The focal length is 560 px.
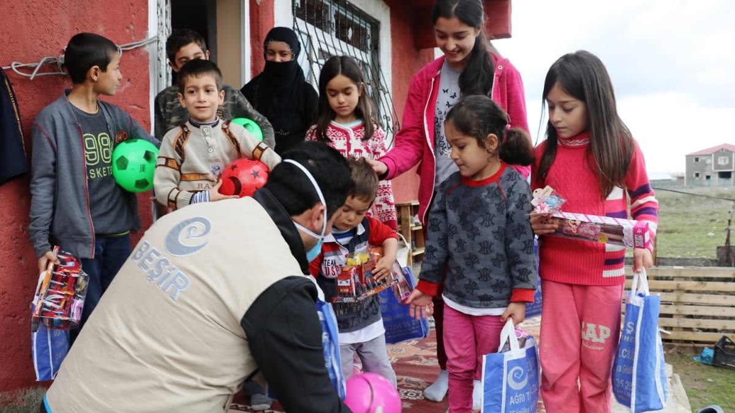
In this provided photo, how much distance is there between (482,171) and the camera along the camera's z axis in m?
2.46

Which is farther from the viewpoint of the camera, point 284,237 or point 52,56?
point 52,56

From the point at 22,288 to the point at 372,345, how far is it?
1729 mm

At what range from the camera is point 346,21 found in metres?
6.48

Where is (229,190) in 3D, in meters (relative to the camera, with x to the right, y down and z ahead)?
(-0.61, -0.07, 2.48)

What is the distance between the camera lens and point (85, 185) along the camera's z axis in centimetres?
275

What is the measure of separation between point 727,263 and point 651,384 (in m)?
7.16

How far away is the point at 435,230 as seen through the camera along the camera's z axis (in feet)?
8.52

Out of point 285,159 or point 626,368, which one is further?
point 626,368

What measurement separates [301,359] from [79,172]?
190 cm

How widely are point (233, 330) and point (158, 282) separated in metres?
0.23

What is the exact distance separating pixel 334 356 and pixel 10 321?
6.28 ft

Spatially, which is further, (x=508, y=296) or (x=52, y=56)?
(x=52, y=56)

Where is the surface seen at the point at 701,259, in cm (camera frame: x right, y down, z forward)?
(517, 82, 875)

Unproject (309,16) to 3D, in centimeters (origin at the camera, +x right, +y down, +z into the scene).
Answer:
(-58, -188, 559)

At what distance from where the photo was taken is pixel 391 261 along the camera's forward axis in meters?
2.67

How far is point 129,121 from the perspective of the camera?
307 centimetres

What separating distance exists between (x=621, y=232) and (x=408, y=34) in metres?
6.54

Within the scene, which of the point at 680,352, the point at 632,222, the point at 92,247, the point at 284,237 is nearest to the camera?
the point at 284,237

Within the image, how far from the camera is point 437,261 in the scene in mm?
2586

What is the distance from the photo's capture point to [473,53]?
2801mm

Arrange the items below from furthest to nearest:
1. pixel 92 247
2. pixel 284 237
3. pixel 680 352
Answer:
pixel 680 352
pixel 92 247
pixel 284 237

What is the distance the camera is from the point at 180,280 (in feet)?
4.54
